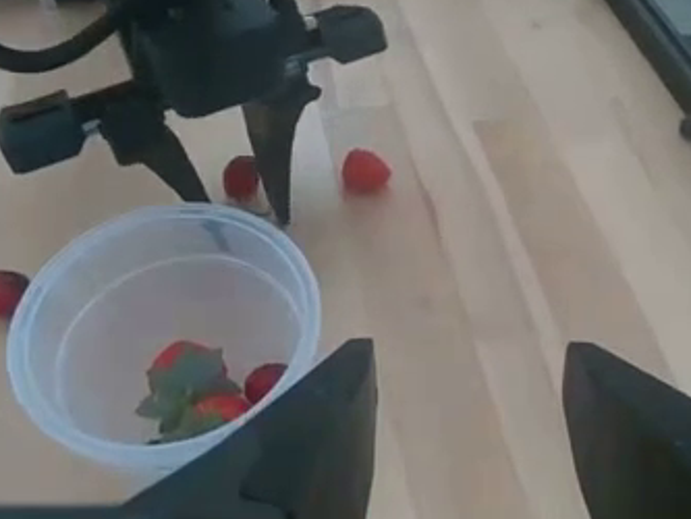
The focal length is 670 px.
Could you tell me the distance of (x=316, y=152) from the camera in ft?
1.38

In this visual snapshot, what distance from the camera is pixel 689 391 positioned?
0.31m

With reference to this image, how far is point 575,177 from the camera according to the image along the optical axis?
0.41m

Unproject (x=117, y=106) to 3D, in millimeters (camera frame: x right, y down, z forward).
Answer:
(-100, -68, 310)

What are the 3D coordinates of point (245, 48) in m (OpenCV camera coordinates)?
(-0.039, -0.084, 0.275)

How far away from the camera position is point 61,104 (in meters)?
0.31

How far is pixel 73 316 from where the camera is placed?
0.27 m

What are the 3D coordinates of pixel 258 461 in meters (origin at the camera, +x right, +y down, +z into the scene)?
(-0.008, 0.020, 0.066)

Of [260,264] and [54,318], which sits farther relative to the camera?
[260,264]

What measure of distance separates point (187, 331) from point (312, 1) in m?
0.32

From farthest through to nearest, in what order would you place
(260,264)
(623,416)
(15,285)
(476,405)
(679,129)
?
(679,129) > (15,285) > (476,405) > (260,264) > (623,416)

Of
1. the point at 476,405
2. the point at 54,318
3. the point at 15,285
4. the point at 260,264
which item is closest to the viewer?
the point at 54,318

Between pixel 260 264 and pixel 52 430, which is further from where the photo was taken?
pixel 260 264

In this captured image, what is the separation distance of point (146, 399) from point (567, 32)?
0.40 meters

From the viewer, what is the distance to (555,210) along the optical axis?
1.274ft

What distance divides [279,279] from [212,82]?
0.08 m

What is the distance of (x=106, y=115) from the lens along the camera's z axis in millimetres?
309

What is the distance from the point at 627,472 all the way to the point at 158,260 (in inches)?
9.42

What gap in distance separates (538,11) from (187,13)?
1.084ft

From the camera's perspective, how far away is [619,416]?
0.08 meters

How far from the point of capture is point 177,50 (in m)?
0.28

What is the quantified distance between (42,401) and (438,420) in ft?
0.54

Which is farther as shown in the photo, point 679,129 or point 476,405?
point 679,129
